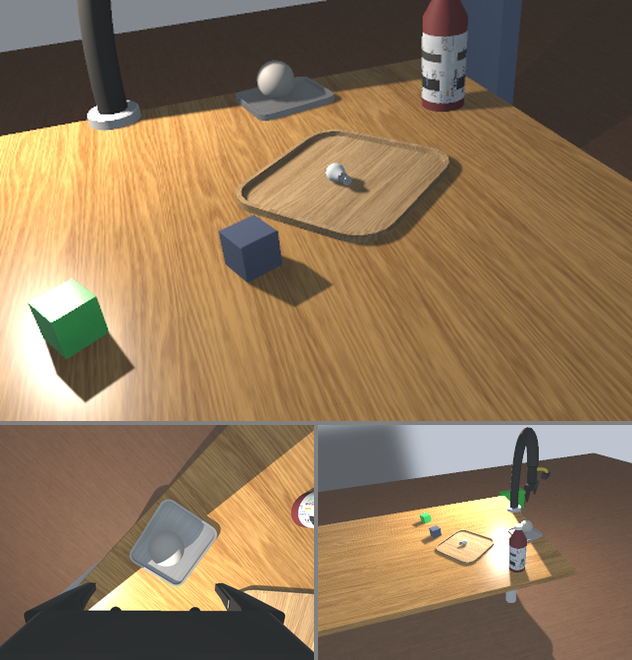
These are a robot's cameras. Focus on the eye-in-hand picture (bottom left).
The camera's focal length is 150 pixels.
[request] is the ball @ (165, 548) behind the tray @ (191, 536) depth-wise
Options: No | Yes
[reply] No
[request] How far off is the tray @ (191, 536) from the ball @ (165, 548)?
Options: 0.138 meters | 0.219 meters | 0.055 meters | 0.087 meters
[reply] 0.087 meters
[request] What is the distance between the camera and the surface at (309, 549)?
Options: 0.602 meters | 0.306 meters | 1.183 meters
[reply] 0.306 meters
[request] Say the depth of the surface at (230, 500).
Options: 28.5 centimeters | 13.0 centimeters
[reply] 28.5 centimeters
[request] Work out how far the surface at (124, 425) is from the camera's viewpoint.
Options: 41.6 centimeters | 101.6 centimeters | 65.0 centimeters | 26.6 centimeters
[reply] 101.6 centimeters
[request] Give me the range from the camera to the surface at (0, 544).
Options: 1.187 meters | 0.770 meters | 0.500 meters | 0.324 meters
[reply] 1.187 meters
